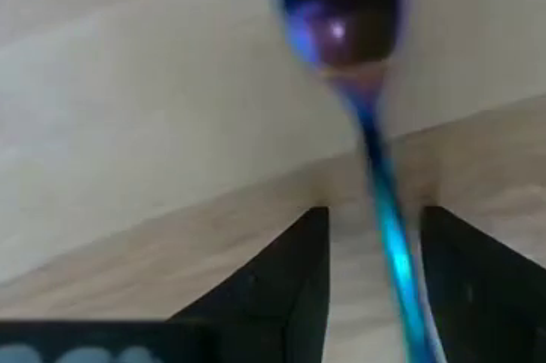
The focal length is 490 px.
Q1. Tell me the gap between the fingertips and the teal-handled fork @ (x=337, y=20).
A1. roughly 4.7cm

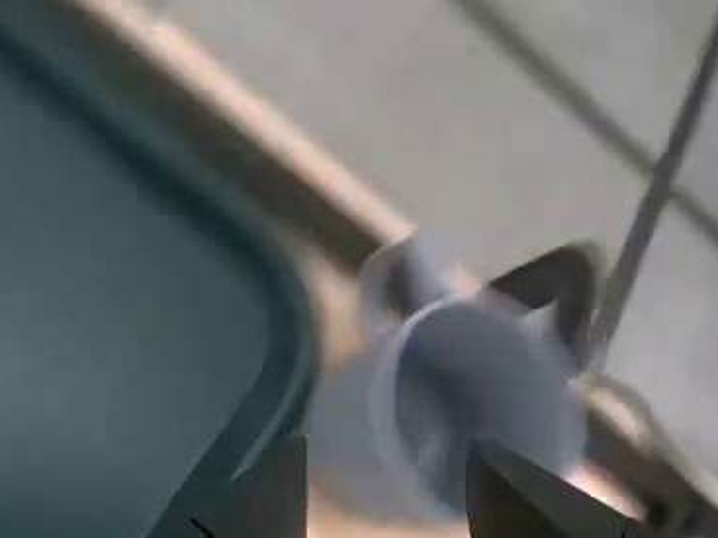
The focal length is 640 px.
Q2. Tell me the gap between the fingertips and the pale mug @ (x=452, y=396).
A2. roughly 17.9cm

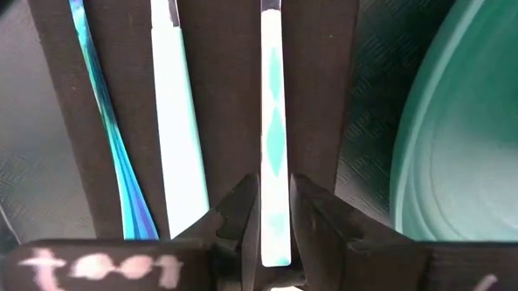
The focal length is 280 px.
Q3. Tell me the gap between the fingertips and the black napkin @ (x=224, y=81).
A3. roughly 4.8cm

